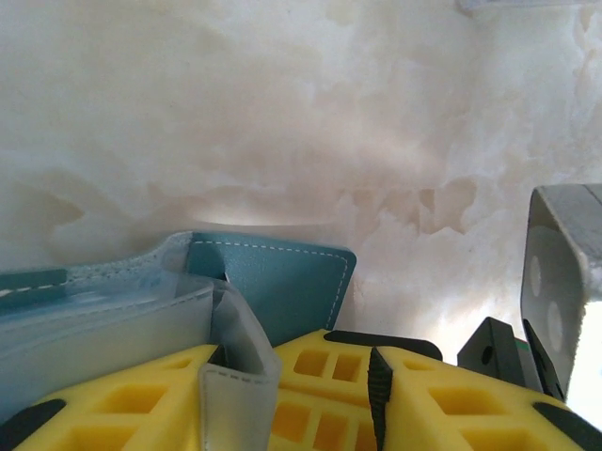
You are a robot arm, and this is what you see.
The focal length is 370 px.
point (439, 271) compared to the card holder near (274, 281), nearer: The card holder near (274, 281).
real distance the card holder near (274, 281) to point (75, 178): 0.064 m.
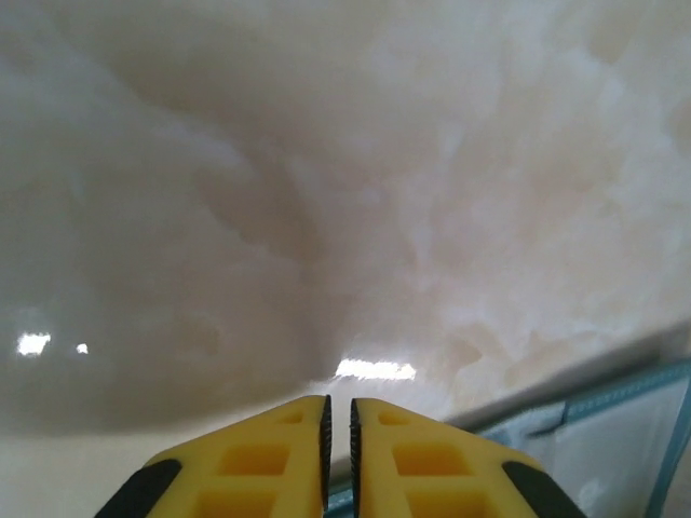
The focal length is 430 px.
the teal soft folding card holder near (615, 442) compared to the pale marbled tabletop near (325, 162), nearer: The pale marbled tabletop.
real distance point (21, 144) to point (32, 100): 0.007 m.
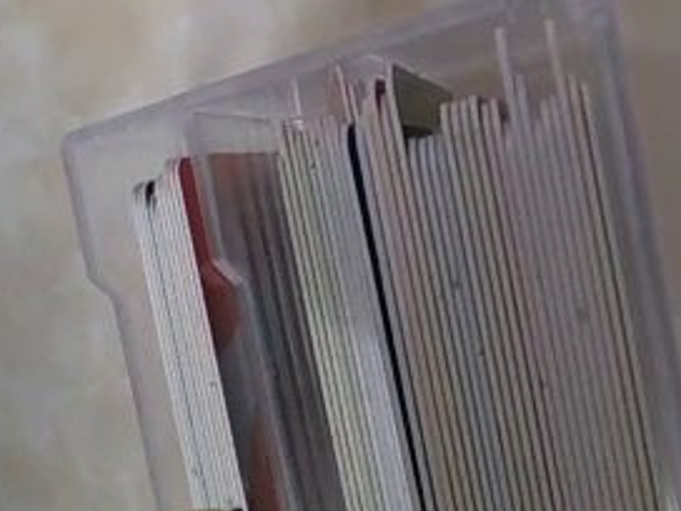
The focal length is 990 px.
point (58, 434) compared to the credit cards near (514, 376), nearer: The credit cards near (514, 376).
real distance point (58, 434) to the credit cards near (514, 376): 0.172 m.
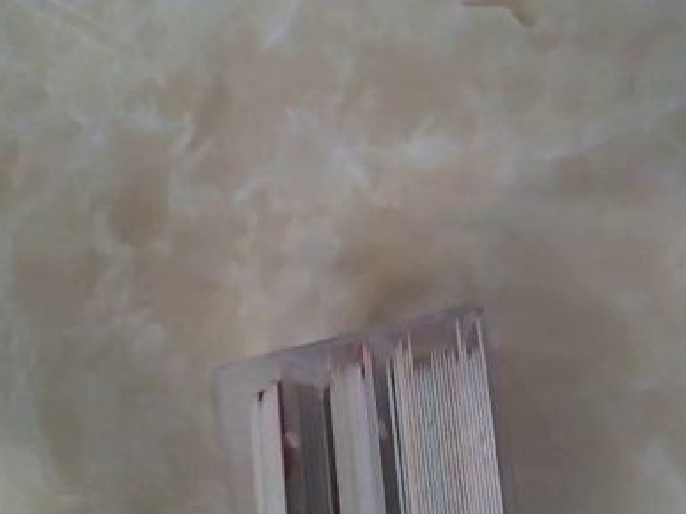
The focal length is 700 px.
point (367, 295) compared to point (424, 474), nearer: Point (424, 474).
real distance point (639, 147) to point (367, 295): 0.101 m.
